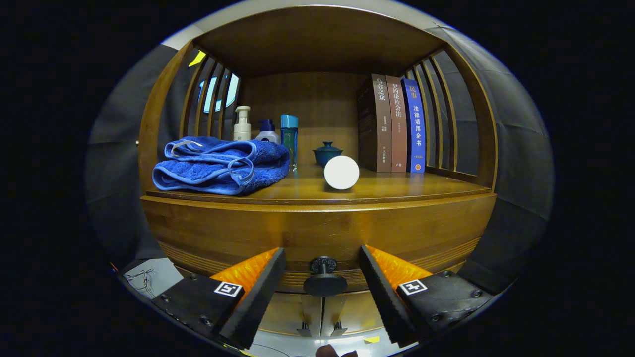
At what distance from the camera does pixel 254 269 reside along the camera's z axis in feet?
0.318

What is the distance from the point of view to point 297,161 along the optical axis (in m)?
0.487

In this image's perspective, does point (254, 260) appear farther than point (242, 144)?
No

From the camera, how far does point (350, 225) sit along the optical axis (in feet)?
0.436

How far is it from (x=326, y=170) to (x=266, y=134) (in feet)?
0.864

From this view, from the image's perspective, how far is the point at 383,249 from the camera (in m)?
0.140

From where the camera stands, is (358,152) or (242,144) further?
(358,152)

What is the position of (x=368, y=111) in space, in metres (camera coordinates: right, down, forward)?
(0.114, -0.204, 0.347)

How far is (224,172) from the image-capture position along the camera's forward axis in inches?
5.82

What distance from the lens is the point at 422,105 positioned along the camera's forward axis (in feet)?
0.963

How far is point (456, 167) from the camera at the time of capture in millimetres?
247

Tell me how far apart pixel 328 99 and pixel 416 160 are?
33.0 centimetres

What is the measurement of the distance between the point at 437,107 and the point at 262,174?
1.281 ft

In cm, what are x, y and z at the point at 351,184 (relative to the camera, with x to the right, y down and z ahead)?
(3.1, 0.0, 16.4)

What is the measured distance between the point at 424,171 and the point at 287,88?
47.9 cm

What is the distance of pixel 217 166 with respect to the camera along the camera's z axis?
0.148 meters

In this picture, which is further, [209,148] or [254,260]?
[209,148]

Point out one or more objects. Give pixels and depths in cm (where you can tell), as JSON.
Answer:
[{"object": "white ball", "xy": [341, 172], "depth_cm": 16.4}, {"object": "pump bottle", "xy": [242, 124], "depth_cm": 32.5}, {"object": "countertop", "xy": [397, 187], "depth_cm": 18.5}, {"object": "drawer knob", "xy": [325, 277]}, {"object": "teal bottle", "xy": [289, 139], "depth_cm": 33.7}, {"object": "small lidded teal bowl", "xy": [327, 152], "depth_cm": 36.8}]
